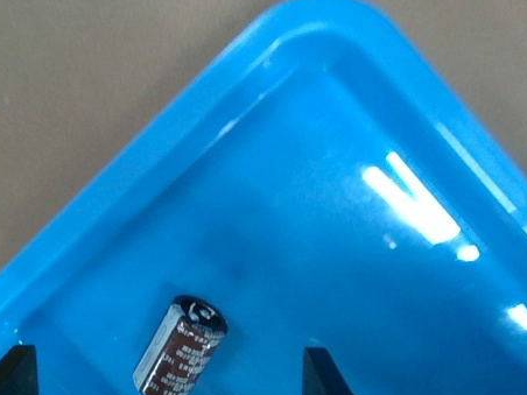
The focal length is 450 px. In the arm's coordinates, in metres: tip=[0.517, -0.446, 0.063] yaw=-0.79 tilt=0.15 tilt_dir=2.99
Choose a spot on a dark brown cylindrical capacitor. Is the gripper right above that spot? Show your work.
Dark brown cylindrical capacitor: at (192, 329)
Going straight down, the gripper lands at: (187, 320)
Error right in the picture ≈ 0.003 m
Error up in the picture ≈ -0.004 m
Picture right, in the arm's axes = (cos(yaw), sin(yaw)) = (cos(-0.79), sin(-0.79)) = (0.704, -0.710)
Picture up, in the arm's axes = (-sin(yaw), cos(yaw)) = (0.710, 0.704)
Move = error right · picture right + error up · picture up = 0.003 · (0.704, -0.710) + (-0.004) · (0.710, 0.704) = (-0.001, -0.005) m
New position = tip + move = (0.517, -0.446) + (-0.001, -0.005) = (0.516, -0.451) m
Length of the move = √((-0.001)² + (-0.005)²) = 0.005 m
Lined up (within 0.02 m)? 0.005 < 0.02, so yes
